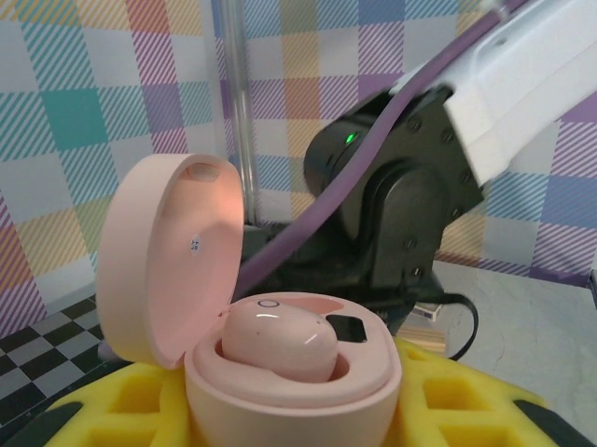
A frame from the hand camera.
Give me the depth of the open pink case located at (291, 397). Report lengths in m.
0.051 m
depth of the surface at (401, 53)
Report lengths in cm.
67.9 cm
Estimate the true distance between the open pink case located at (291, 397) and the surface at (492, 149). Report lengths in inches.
6.2 in
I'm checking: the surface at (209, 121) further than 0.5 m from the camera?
yes
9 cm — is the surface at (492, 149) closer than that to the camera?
no
